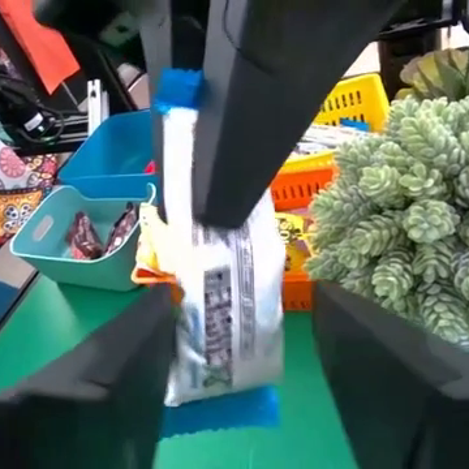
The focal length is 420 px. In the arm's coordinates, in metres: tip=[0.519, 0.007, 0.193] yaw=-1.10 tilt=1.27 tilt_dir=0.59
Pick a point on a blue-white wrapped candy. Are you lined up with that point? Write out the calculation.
Blue-white wrapped candy: pixel (222, 325)
Going straight down, the gripper lands at: (240, 303)
Gap right in the image: about -0.004 m
Gap up in the image: about -0.009 m
Image right, in the arm's axes = (cos(yaw), sin(yaw)) = (cos(-1.10), sin(-1.10)) = (0.454, -0.891)
Image up, in the arm's axes = (-sin(yaw), cos(yaw)) = (0.891, 0.454)
Move = gap right * image right + gap up * image up = -0.004 * (0.454, -0.891) + (-0.009) * (0.891, 0.454) = (-0.010, -0.001) m
Target = tip + move = (0.519, 0.007) + (-0.010, -0.001) = (0.509, 0.006) m
Length of the move = sqrt((-0.010)^2 + (-0.001)^2) = 0.010 m
Lined up (within 0.02 m)? 0.010 < 0.02, so yes
